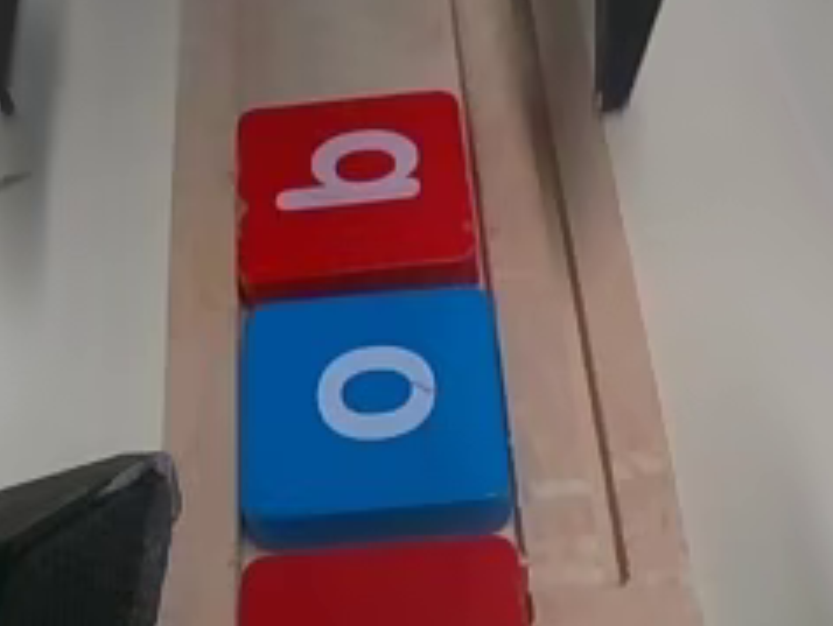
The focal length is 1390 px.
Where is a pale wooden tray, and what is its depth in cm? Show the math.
Location: (624, 575)
Opposite edges: (170, 413), (649, 354)
Span in pixels = sqrt((649 - 170)^2 + (413 - 354)^2) = 483 px
True span ≈ 5.6 cm
Distance from the camera = focal length * true span / span in pixels = 1390 * 5.6 / 483 = 16.1 cm
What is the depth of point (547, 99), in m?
0.187
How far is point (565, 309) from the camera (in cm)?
16.8
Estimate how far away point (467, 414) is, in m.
0.152
